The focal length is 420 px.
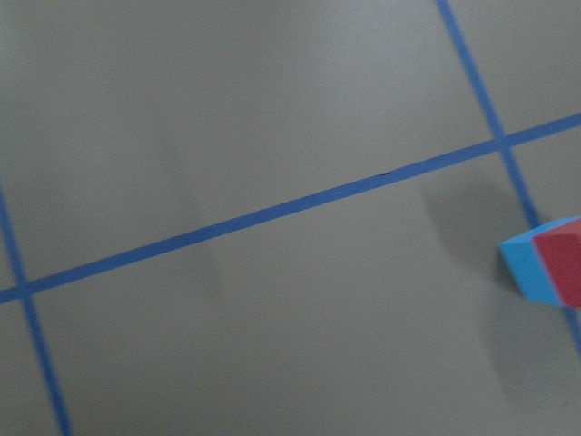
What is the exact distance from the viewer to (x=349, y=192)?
337 mm

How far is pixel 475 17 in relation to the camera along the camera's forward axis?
345mm

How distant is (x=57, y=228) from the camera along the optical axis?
1.121 ft

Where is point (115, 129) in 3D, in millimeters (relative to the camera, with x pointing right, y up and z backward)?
(-144, 74, -346)

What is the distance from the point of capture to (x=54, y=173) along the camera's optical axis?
1.132 ft

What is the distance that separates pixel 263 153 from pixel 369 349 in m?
0.176

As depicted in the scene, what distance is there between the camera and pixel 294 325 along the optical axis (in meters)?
0.330

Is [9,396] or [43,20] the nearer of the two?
[9,396]

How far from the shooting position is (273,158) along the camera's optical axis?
1.118 ft

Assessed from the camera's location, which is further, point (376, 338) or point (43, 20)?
point (43, 20)

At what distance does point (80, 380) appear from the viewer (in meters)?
0.332

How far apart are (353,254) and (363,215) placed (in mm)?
32

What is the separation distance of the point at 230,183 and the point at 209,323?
0.368 feet

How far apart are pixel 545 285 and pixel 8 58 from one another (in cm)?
46.5

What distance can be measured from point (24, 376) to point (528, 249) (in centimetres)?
40.0

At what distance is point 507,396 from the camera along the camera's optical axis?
0.322 metres

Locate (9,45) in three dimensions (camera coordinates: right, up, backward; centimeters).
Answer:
(-23.8, 14.7, -35.5)

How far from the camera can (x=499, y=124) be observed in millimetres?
338

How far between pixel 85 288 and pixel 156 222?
7.7cm

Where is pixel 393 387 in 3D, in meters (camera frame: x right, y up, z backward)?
(0.079, -0.129, -0.325)
